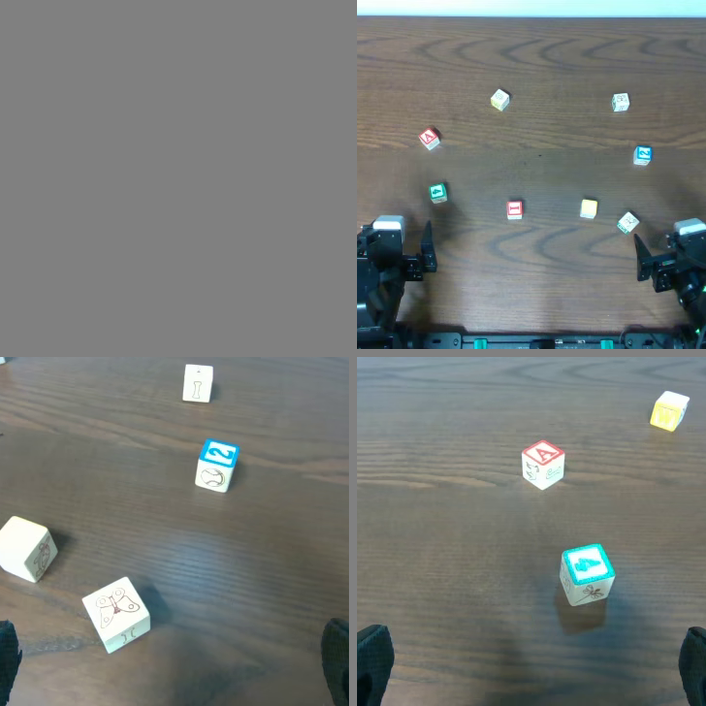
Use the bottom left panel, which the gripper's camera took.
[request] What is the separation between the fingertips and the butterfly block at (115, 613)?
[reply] 9.2 cm
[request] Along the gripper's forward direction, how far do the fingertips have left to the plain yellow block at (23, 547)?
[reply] 10.6 cm
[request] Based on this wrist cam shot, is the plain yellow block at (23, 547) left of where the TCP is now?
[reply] yes
